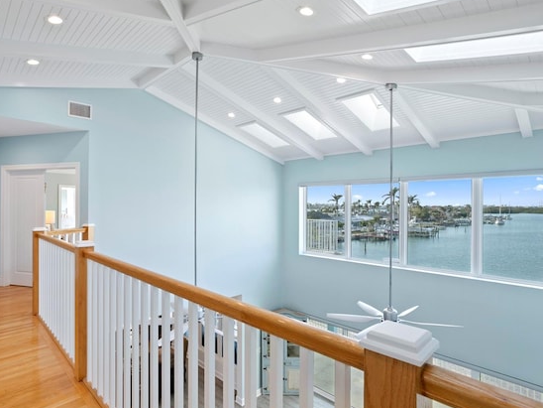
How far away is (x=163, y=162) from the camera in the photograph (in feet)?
20.1

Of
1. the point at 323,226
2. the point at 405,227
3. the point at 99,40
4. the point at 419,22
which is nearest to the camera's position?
the point at 419,22

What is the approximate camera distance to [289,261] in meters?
8.40

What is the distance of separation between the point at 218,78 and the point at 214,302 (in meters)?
4.58

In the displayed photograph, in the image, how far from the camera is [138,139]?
18.9 ft

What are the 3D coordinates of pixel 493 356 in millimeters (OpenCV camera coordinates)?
(3567, 2454, 5498)

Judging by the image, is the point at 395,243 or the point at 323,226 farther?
the point at 323,226

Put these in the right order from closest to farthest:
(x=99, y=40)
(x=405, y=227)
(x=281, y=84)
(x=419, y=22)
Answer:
(x=419, y=22), (x=99, y=40), (x=281, y=84), (x=405, y=227)

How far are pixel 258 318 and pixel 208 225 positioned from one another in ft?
19.8

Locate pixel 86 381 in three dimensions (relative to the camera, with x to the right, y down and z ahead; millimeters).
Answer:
(-1351, 1296, 2370)

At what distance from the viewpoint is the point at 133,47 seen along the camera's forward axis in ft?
13.0

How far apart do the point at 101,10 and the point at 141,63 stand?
55.1 inches

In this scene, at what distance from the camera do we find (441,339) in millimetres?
6029

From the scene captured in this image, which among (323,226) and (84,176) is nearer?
(84,176)

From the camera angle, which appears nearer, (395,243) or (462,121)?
(462,121)

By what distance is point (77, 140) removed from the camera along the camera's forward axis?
515cm

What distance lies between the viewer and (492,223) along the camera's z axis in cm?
575

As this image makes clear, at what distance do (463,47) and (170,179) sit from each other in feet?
16.0

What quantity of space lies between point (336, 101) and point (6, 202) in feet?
18.8

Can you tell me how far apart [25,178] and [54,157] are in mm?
790

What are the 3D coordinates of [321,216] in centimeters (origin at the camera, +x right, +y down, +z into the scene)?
(118, 31, 799)

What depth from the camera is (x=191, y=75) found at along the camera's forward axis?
17.1ft

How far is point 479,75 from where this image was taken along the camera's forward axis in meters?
3.64
